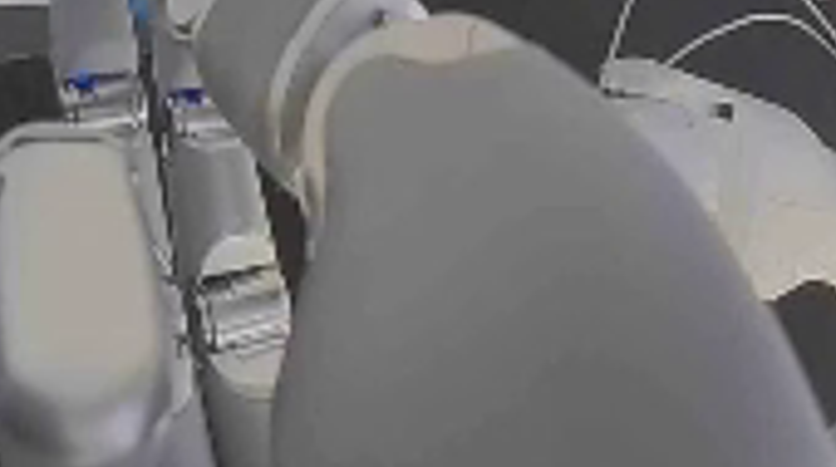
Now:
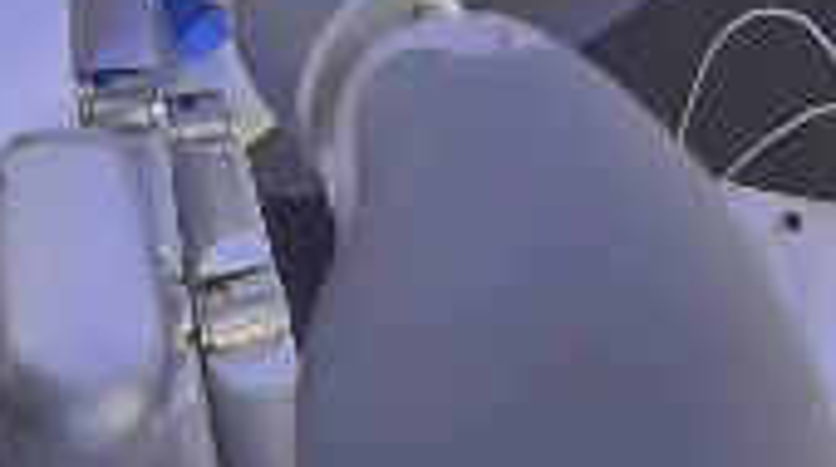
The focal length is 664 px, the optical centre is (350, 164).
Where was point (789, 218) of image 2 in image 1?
[721, 108]
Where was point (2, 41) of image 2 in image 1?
out of view
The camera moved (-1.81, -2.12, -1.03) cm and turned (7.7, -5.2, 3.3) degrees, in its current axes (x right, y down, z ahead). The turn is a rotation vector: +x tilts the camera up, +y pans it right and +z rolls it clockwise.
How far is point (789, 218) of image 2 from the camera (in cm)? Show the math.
In image 1: (721, 108)
Lens distortion: too large to triangulate
Estimated depth ≈ 34.9 cm
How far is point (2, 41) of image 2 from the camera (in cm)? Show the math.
In image 1: out of view, so can't triangulate
Estimated depth ≈ 20.2 cm
